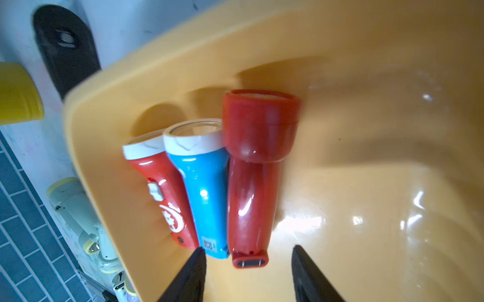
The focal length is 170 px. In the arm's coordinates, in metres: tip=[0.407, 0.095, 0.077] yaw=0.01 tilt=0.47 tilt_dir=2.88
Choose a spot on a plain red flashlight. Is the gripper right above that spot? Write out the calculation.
Plain red flashlight: at (251, 183)
Spot straight below the gripper: (262, 222)
Gap right in the picture ≈ -0.007 m
Gap up in the picture ≈ 0.028 m
Picture right, in the arm's axes = (cos(yaw), sin(yaw)) = (cos(0.01), sin(0.01)) = (1.000, 0.010)
Picture up, in the arm's axes = (-sin(yaw), cos(yaw)) = (-0.010, 1.000)
Move = gap right × picture right + gap up × picture up = -0.007 × (1.000, 0.010) + 0.028 × (-0.010, 1.000) = (-0.007, 0.028) m
Goal = tip + move = (0.407, 0.095) + (-0.007, 0.028) = (0.400, 0.123) m
Distance to move = √((-0.007)² + 0.028²) = 0.029 m
Lined up (within 0.02 m)? 0.029 ≥ 0.02, so no
